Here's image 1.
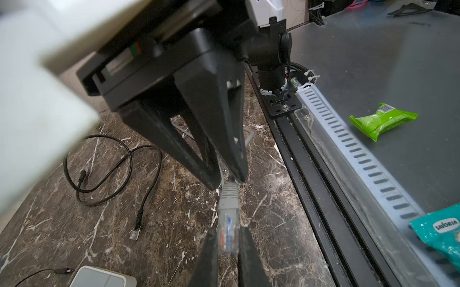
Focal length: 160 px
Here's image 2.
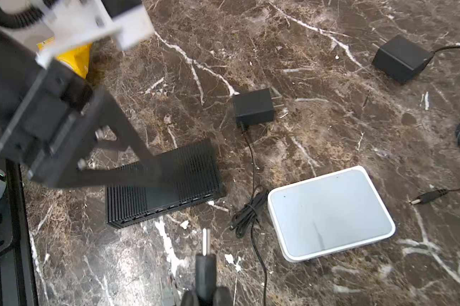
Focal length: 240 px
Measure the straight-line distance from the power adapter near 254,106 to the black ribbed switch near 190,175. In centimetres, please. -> 11.5 centimetres
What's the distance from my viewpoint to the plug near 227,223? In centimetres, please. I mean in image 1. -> 8.9 centimetres
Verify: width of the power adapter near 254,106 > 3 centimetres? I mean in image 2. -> yes
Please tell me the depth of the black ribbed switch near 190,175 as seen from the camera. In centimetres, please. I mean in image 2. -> 27.9 centimetres
